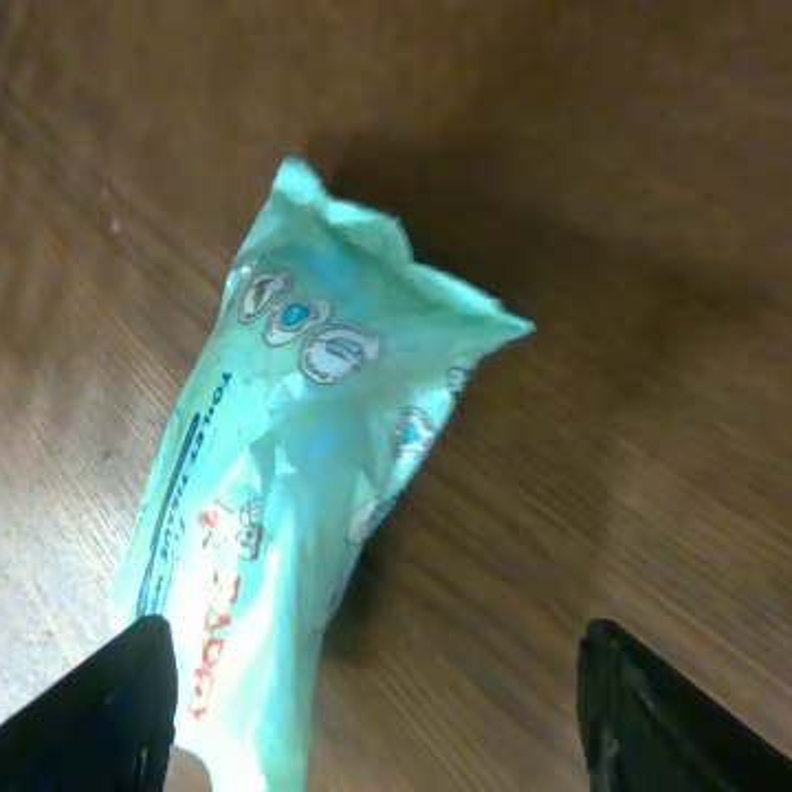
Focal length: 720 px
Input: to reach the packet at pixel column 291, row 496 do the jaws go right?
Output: No
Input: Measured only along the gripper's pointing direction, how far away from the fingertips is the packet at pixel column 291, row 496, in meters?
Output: About 0.033 m.
